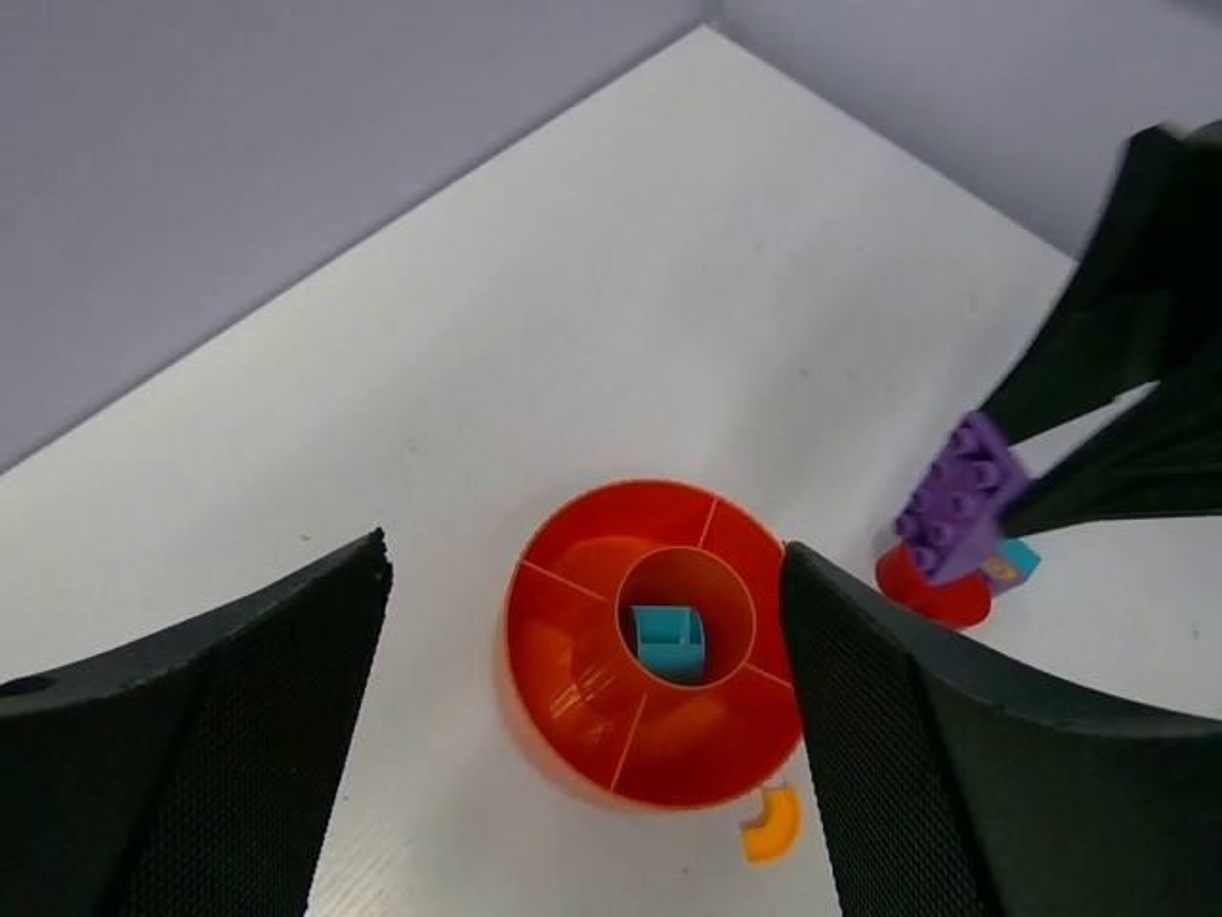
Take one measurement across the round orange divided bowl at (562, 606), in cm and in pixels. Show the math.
Actual size ≈ 14.7 cm
Edges: (631, 482), (664, 807)
Apparent size = √((664 - 631)² + (807 - 482)²) = 327 px
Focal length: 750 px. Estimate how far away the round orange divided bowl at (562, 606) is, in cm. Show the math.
Depth = focal length × actual size / apparent size = 750 × 14.7 / 327 = 33.7 cm
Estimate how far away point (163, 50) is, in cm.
33.4
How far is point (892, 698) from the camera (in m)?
0.088
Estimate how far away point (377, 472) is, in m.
0.444
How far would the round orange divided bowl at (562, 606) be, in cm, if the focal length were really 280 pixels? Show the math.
Depth = focal length × actual size / apparent size = 280 × 14.7 / 327 = 12.6 cm
